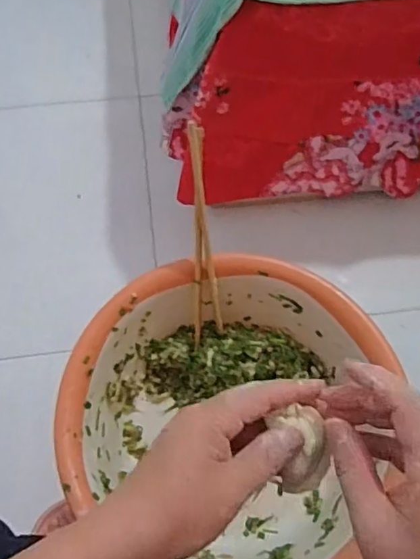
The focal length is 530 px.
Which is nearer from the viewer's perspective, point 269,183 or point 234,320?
point 234,320

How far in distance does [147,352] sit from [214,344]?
0.070 metres

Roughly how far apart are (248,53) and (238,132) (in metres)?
0.145

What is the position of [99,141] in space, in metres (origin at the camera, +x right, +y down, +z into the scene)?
(-0.231, -0.288, 1.085)

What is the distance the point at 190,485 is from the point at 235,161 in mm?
676

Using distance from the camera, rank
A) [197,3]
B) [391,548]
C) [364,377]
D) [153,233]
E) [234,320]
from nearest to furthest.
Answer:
1. [391,548]
2. [364,377]
3. [234,320]
4. [197,3]
5. [153,233]

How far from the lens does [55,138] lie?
1109mm

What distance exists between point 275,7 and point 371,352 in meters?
0.449

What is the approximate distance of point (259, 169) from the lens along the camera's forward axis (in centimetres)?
90.5

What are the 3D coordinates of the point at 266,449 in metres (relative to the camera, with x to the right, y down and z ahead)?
(0.030, 0.092, 0.299)

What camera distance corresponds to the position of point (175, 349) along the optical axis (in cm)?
54.3

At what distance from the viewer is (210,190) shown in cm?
91.0

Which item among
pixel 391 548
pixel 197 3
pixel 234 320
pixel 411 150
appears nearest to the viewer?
pixel 391 548

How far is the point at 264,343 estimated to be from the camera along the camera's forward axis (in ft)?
1.791

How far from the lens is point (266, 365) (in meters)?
0.545

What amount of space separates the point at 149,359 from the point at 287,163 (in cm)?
48.8

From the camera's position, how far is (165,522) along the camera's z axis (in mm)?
267

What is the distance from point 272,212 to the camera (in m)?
1.050

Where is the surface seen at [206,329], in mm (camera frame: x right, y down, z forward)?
(-4, 50, 561)

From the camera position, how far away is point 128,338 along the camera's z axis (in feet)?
1.684

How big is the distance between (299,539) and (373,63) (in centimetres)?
61.9

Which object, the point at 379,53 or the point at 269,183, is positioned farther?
the point at 269,183

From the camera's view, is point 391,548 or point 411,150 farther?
point 411,150
